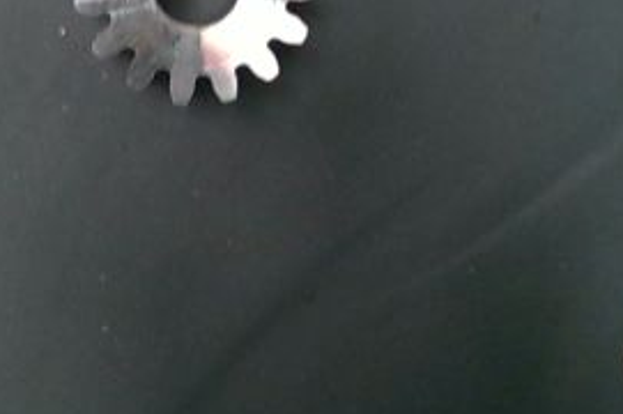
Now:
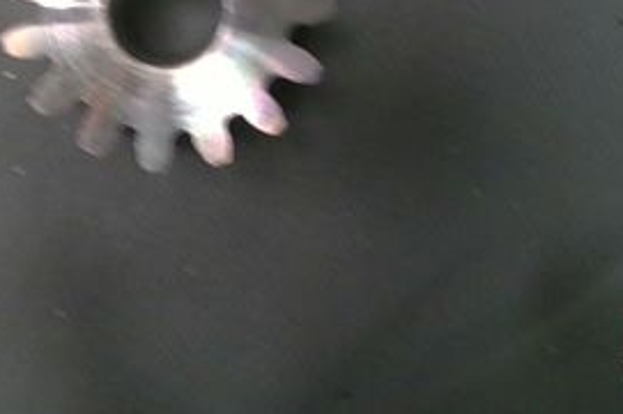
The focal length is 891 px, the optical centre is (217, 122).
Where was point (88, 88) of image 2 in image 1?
[134, 39]
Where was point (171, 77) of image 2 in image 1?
[198, 33]
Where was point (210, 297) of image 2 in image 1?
[209, 215]
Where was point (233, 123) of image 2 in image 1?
[240, 71]
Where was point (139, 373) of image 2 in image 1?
[149, 274]
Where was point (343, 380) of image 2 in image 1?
[309, 287]
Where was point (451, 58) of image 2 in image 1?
[405, 37]
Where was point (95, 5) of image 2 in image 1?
out of view
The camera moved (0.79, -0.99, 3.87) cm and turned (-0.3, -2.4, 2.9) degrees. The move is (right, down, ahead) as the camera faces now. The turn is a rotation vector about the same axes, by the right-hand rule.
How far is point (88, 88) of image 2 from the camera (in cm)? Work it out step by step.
Same point in image 1: (134, 39)
Lens distortion: small
Without the rotation = (134, 39) rotated by (0.3, 2.4, -2.9) degrees = (167, 38)
Shift in x = 167 - 88 = 79 px
Pixels from centre = 167 - 217 = -50 px
Depth = (focal length * move right - pixels from centre * move ahead) / shift = (891 * 0.79 - (-50) * 3.87) / 79 = (703.89 - (-193.5)) / 79 = 897.39 / 79 = 11.4 cm
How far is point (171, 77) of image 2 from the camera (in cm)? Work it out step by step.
Same point in image 1: (198, 33)
Lens distortion: small
Without the rotation = (198, 33) rotated by (0.3, 2.4, -2.9) degrees = (231, 28)
Shift in x = 231 - 171 = 60 px
Pixels from centre = 231 - 217 = 14 px
Depth = (focal length * move right - pixels from centre * move ahead) / shift = (891 * 0.79 - 14 * 3.87) / 60 = (703.89 - 54.18) / 60 = 649.71 / 60 = 10.8 cm
